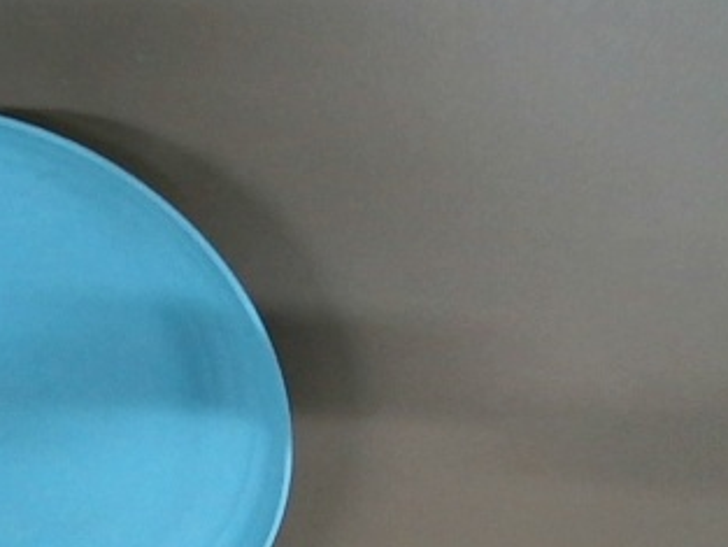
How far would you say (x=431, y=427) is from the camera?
0.946ft

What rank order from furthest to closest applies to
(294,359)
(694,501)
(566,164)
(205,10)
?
1. (694,501)
2. (294,359)
3. (566,164)
4. (205,10)

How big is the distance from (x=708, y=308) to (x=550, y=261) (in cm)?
5.0

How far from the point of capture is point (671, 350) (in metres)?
0.28

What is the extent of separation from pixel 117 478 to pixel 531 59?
181 millimetres

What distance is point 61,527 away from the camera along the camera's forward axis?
295 millimetres

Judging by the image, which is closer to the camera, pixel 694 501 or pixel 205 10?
pixel 205 10

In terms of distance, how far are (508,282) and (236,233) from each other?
81 millimetres

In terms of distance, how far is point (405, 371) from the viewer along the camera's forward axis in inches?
11.04

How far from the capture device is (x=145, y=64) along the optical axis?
242mm

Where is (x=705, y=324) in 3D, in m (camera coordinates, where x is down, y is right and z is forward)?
(0.015, 0.101, 0.278)

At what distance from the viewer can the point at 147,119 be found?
248 mm

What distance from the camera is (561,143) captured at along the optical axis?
0.26 metres

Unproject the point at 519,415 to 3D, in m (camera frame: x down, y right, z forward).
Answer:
(0.045, 0.048, 0.288)

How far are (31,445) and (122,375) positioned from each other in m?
0.04

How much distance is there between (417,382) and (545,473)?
0.05m

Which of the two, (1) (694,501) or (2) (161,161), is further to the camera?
(1) (694,501)

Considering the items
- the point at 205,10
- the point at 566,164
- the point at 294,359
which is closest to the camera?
the point at 205,10

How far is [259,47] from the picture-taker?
24.1 centimetres

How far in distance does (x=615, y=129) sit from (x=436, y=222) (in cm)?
5.5

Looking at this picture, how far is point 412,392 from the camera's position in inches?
11.15

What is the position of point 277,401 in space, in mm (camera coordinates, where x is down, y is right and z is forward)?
(38, -26, 266)

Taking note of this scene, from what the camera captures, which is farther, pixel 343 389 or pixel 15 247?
pixel 343 389
